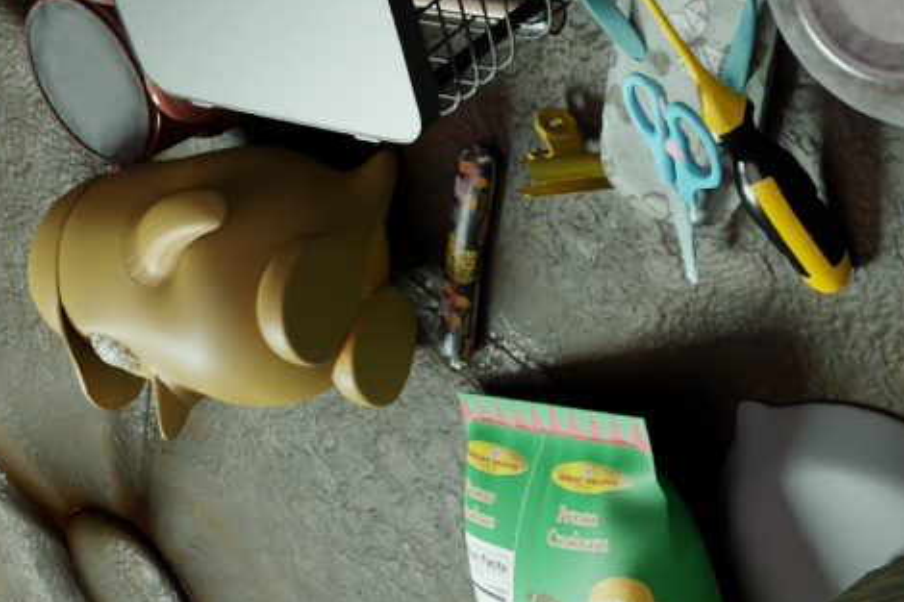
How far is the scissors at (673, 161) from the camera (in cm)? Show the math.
Edges: (624, 77), (698, 282)
True size across the view ≈ 9.5 cm
Size in pixels = sqrt((698 - 624)^2 + (282 - 77)^2) = 218 px
Focal length ≈ 1760 px
Distance = focal length * true size / size in pixels = 1760 * 9.5 / 218 = 76.7 cm
